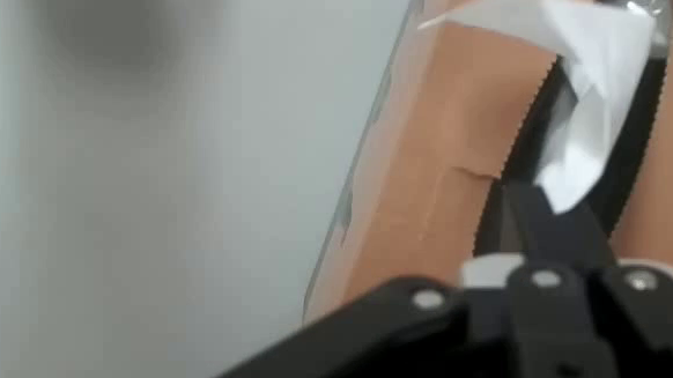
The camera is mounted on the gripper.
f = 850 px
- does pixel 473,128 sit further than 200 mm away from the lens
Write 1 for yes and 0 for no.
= 1
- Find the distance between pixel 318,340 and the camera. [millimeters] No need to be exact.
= 111
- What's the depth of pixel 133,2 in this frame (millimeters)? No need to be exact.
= 385
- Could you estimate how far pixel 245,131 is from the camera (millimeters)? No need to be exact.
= 402
